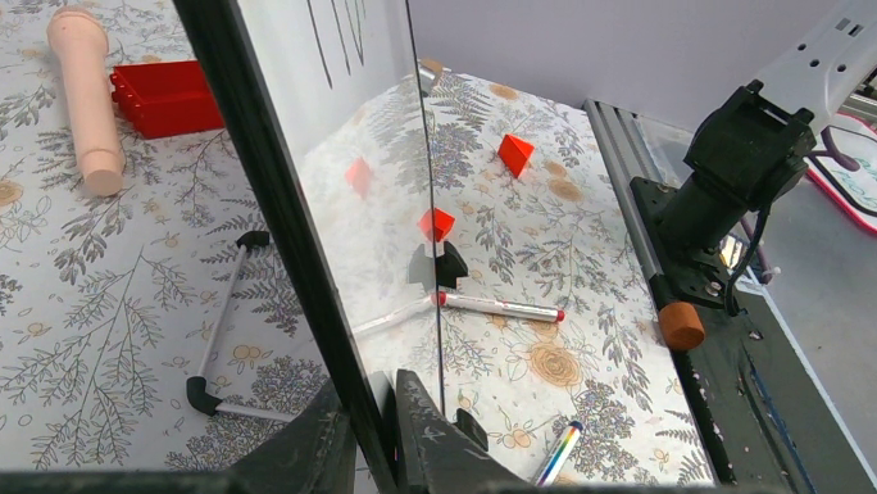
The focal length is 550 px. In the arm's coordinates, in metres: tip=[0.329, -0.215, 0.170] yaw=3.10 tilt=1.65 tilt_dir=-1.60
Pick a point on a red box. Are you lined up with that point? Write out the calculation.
Red box: pixel (162, 95)
Where the gripper would land if lowered vertically: (374, 383)
Offset right in the image ≈ -0.169 m
Offset up in the image ≈ 0.385 m
Image right, in the arm's axes = (cos(yaw), sin(yaw)) = (cos(3.10), sin(3.10)) = (-0.999, 0.042)
Image up, in the arm's axes = (-sin(yaw), cos(yaw)) = (-0.042, -0.999)
Move = offset right × image right + offset up × image up = -0.169 × (-0.999, 0.042) + 0.385 × (-0.042, -0.999) = (0.153, -0.392) m
Goal = tip + move = (0.329, -0.215) + (0.153, -0.392) = (0.482, -0.607) m
Distance to move = √(0.153² + (-0.392)²) = 0.421 m
Lined up (within 0.02 m)? 0.421 ≥ 0.02, so no
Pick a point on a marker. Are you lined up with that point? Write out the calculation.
Marker: pixel (569, 436)
Where the gripper would land if lowered vertically: (374, 383)
Offset right in the image ≈ 0.161 m
Offset up in the image ≈ 0.101 m (measured parallel to the ground, though from here the point appears below the landing spot)
Image right, in the arm's axes = (cos(yaw), sin(yaw)) = (cos(3.10), sin(3.10)) = (-0.999, 0.042)
Image up, in the arm's axes = (-sin(yaw), cos(yaw)) = (-0.042, -0.999)
Move = offset right × image right + offset up × image up = 0.161 × (-0.999, 0.042) + 0.101 × (-0.042, -0.999) = (-0.165, -0.094) m
Goal = tip + move = (0.329, -0.215) + (-0.165, -0.094) = (0.164, -0.309) m
Distance to move = √((-0.165)² + (-0.094)²) = 0.190 m
Lined up (within 0.02 m)? 0.190 ≥ 0.02, so no
